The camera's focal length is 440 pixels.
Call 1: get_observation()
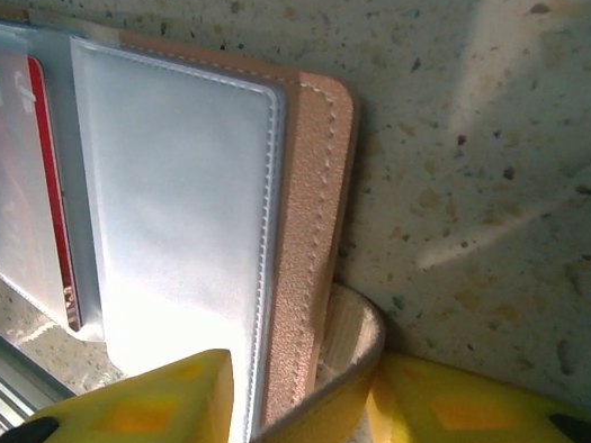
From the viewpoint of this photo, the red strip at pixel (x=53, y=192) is 0.12 meters away.
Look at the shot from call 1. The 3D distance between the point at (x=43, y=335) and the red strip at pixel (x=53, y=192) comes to 0.11 meters.
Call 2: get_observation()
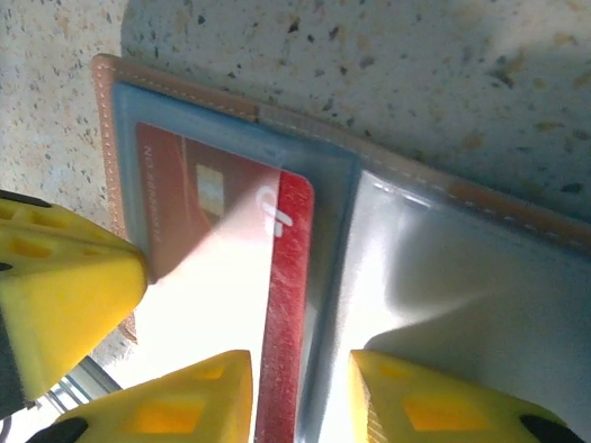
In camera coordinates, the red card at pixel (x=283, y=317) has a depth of 0.10 meters.
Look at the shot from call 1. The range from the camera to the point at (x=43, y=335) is 0.20 meters.
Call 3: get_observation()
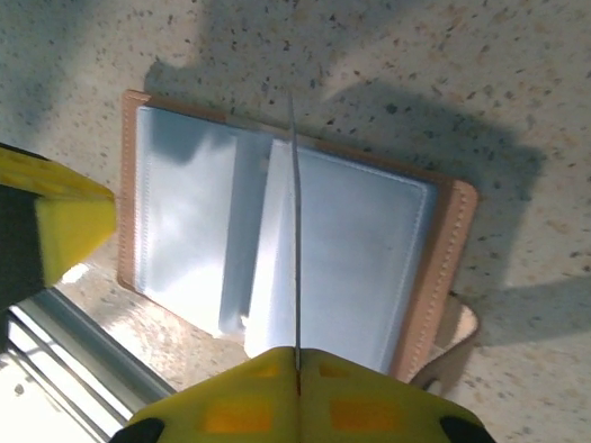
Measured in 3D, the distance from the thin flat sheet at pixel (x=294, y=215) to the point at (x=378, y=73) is 0.06 meters.
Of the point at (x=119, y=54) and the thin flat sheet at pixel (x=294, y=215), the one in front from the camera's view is the thin flat sheet at pixel (x=294, y=215).
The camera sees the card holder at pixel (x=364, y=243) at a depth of 0.15 meters.
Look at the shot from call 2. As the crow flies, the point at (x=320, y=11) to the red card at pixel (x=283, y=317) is 0.07 meters.
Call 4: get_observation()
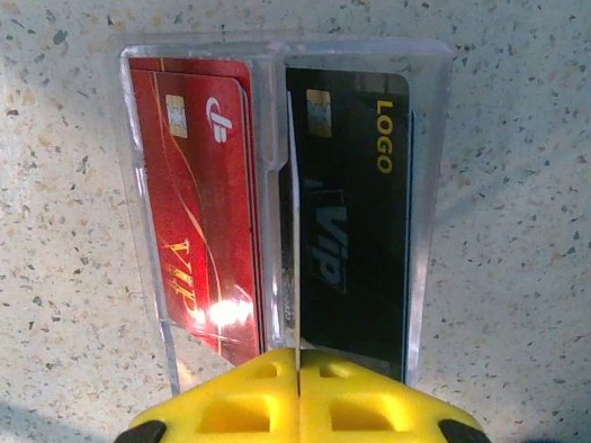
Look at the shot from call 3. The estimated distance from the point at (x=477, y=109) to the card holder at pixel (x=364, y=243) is 0.06 meters.
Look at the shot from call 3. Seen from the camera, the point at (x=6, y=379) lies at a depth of 0.36 meters.
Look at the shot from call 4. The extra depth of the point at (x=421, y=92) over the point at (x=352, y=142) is 0.04 meters.
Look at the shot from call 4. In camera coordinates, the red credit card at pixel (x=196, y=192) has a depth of 0.12 meters.
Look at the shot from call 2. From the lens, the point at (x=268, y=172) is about 0.09 meters away.
